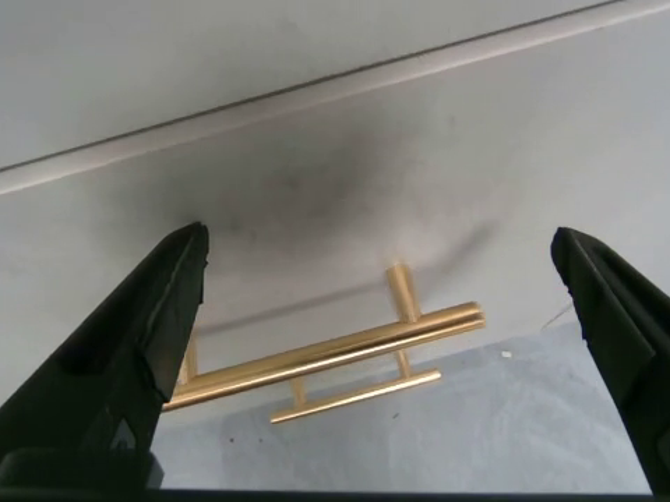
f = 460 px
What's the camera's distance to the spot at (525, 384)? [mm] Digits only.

597

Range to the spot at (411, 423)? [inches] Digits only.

23.8

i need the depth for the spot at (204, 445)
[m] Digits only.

0.652

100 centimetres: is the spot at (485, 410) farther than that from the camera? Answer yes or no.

No.

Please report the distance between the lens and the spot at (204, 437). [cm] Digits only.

65.3

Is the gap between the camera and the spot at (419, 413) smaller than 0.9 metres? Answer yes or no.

Yes.

